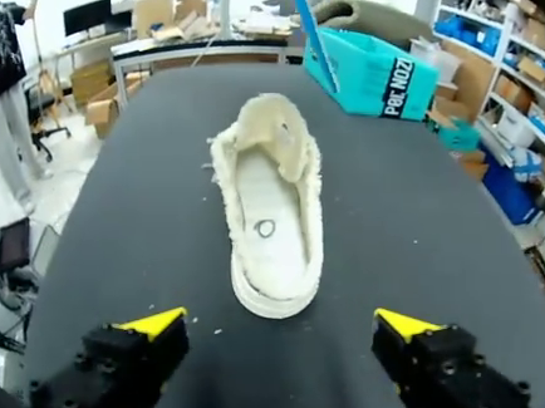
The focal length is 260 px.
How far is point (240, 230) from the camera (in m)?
0.208
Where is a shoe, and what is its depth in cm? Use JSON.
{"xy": [273, 212], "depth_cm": 27.1}
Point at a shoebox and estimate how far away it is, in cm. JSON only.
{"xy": [386, 68], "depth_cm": 44.3}
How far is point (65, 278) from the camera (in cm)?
21.2
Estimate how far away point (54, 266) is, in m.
0.218
